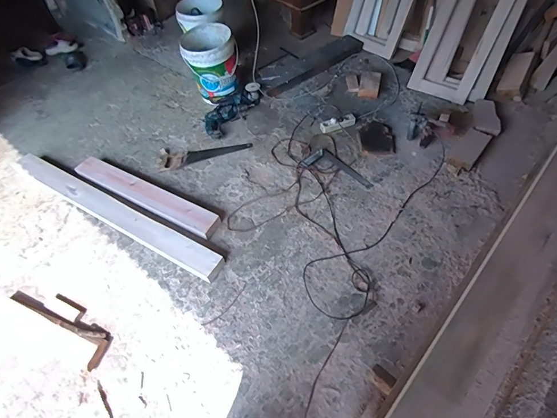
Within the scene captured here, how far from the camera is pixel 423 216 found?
1.614m

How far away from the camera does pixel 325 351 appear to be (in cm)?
130.1

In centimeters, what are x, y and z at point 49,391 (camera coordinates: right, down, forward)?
(-83.3, 66.3, 130.0)

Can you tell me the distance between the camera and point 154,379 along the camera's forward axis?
1.308 meters

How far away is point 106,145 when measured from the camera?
204.8 centimetres

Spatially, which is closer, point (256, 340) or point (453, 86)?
point (256, 340)

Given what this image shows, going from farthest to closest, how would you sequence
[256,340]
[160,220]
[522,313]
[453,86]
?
[453,86], [160,220], [256,340], [522,313]

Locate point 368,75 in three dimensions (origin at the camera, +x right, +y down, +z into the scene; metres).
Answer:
(0.571, -0.839, 2.197)

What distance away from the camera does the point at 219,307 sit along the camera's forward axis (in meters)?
1.447

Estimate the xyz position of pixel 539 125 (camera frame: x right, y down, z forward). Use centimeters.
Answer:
(135.2, -43.3, 178.2)

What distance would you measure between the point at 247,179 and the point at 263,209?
0.738 feet

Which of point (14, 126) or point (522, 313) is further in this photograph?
point (14, 126)

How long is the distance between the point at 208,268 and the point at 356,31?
2.005 metres

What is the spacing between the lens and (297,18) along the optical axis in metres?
2.588

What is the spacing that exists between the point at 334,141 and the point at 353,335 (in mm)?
1048

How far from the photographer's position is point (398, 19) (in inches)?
87.86

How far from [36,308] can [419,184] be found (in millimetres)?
1794

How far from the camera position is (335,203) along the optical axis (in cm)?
170.3

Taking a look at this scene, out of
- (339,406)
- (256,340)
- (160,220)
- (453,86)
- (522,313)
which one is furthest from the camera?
(453,86)

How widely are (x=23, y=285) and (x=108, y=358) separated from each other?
0.552m

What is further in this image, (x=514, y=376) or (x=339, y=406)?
(x=339, y=406)

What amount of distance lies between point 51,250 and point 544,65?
9.198 feet

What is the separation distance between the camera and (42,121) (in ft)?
7.397
